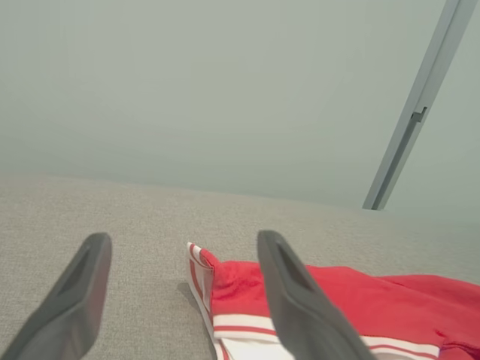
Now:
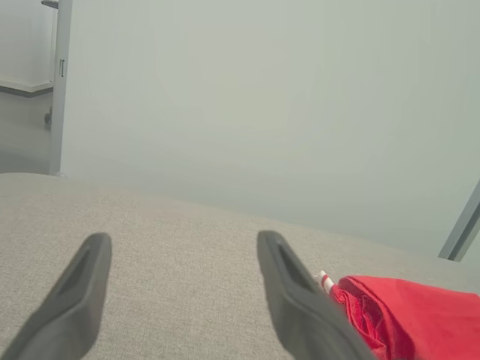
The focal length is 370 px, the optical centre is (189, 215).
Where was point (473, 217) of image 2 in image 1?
[393, 163]
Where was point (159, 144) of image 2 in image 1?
[64, 118]
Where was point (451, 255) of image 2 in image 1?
[374, 203]
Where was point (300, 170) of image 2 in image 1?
[222, 132]
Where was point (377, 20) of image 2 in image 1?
out of view
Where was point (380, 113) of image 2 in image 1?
[297, 64]
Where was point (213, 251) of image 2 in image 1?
[122, 237]
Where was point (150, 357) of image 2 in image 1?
out of view
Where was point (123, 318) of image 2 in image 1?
[0, 346]
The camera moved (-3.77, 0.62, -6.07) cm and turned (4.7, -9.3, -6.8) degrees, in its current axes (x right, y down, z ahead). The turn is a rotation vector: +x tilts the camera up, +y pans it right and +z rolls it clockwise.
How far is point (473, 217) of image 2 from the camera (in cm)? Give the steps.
Match in image 1: (393, 163)
Lens distortion: too large to triangulate
Depth by eye ≈ 86.4 cm
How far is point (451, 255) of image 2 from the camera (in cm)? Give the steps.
Match in image 1: (374, 203)
Lens distortion: small
With the camera's turn undone = (374, 203) rotated by (-4.7, 9.3, 6.8) degrees = (455, 262)
Disparity in y = 262 - 255 = 7 px, too small to triangulate
Depth by eye ≈ 91.1 cm
